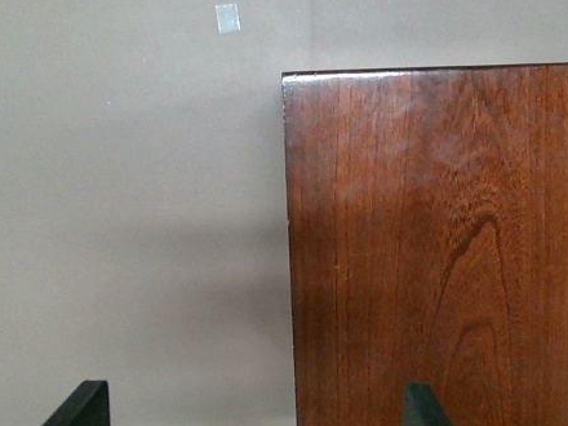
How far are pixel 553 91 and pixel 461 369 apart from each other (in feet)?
0.761

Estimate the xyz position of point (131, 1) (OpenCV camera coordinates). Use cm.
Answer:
(-16.9, -23.3, 54.8)

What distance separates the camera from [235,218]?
600 mm

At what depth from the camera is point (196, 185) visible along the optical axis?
591 mm

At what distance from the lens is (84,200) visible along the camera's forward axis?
1.951ft

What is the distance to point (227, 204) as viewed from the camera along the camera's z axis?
59.6 cm

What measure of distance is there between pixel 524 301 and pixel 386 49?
31.1cm

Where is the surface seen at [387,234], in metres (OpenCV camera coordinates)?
(0.081, 0.016, 0.389)

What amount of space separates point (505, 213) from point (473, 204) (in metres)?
0.027

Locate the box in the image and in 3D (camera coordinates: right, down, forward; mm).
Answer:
(453, 265), at (134, 41, 395)

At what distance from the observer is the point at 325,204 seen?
38.4 cm

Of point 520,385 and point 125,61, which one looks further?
point 125,61

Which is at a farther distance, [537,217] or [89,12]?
[89,12]

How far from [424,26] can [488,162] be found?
24.5cm

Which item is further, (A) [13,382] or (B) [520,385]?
(A) [13,382]

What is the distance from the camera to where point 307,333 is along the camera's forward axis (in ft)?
1.331

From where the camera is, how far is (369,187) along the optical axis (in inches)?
15.03

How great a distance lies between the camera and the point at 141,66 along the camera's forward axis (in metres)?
0.563
